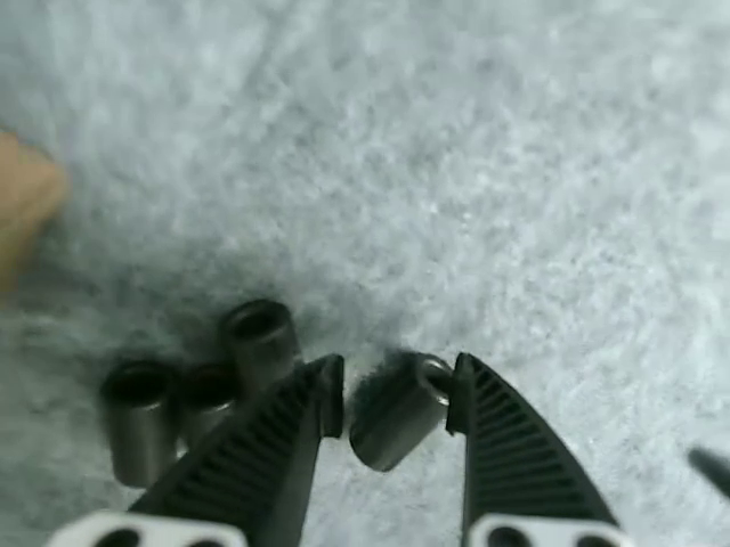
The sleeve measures 2.4 centimeters across.
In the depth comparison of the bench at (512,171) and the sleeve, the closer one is the bench.
